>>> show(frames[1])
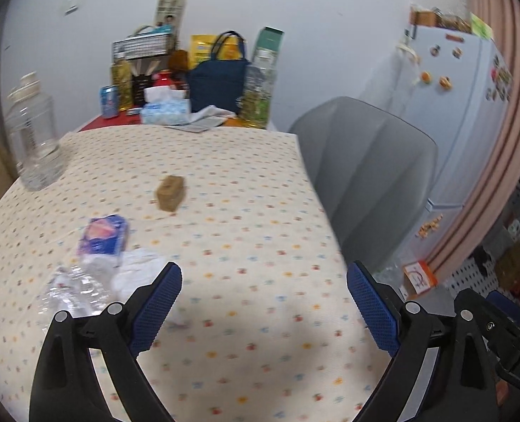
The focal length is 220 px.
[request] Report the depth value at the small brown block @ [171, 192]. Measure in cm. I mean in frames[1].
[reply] Approximately 27.5 cm
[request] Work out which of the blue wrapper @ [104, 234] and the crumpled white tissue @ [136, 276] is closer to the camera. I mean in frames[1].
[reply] The crumpled white tissue
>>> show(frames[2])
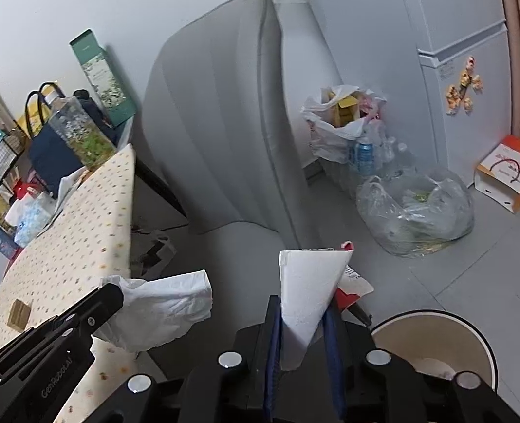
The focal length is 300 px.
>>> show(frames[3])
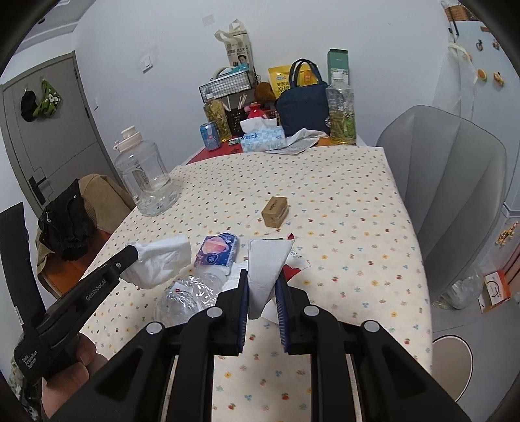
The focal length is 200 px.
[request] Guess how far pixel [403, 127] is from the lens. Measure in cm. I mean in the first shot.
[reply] Approximately 48.8 cm
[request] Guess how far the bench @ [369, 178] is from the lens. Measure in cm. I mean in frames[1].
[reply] Approximately 55.7 cm
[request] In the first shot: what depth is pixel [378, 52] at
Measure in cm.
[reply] Approximately 79.0 cm
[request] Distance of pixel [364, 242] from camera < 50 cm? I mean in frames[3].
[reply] Yep
